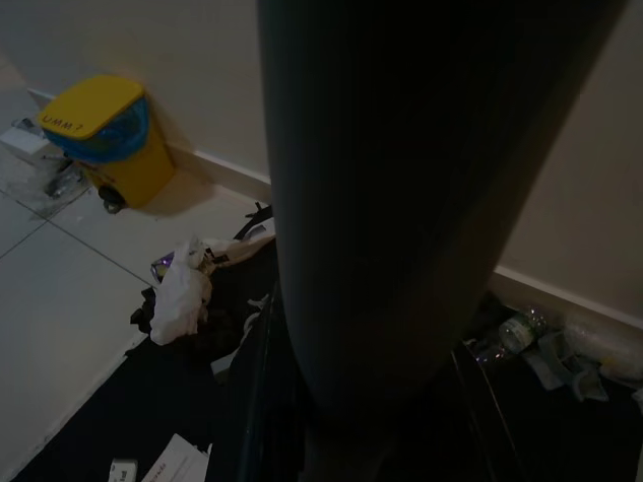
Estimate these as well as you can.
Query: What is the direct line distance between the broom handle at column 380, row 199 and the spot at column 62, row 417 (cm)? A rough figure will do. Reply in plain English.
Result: Estimated: 74cm.
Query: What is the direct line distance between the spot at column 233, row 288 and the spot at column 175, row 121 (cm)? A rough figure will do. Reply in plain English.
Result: Estimated: 37cm.
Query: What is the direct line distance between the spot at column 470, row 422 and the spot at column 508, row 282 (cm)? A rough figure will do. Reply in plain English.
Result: Estimated: 59cm.
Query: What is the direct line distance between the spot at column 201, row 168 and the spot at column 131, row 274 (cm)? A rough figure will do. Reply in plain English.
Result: Estimated: 26cm.
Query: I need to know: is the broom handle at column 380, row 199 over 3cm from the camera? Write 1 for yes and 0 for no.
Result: 1
